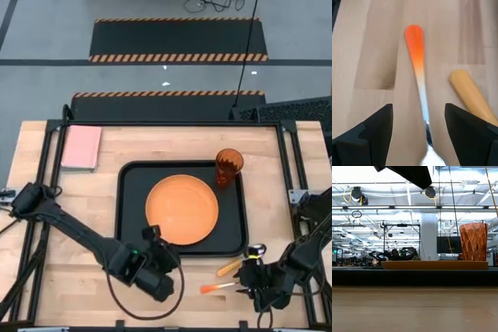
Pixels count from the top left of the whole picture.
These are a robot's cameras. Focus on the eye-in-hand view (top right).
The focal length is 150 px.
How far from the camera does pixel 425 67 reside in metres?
0.164

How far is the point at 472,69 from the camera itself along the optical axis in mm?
159

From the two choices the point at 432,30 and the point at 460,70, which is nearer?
the point at 460,70

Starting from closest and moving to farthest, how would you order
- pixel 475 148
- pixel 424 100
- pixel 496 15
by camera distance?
pixel 475 148 → pixel 424 100 → pixel 496 15

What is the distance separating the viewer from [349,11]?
0.657 feet

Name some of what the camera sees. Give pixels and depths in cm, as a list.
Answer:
- fork (414,50): 16.9 cm

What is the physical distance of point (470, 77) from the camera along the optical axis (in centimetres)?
15.4

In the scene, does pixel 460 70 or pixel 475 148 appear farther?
pixel 460 70

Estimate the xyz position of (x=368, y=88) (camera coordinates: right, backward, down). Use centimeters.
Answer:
(-5.2, -16.2, 0.6)

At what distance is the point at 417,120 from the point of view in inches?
5.78

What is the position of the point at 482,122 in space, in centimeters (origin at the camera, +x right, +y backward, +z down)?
(3.4, -7.6, 2.0)

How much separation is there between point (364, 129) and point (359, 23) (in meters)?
0.170

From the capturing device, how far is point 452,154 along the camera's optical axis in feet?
0.444

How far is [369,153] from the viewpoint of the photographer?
5.6 cm

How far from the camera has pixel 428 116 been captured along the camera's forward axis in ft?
0.482

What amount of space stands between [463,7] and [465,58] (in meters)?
0.069

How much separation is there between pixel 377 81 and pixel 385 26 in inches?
2.94

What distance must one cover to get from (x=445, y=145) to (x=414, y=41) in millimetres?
114
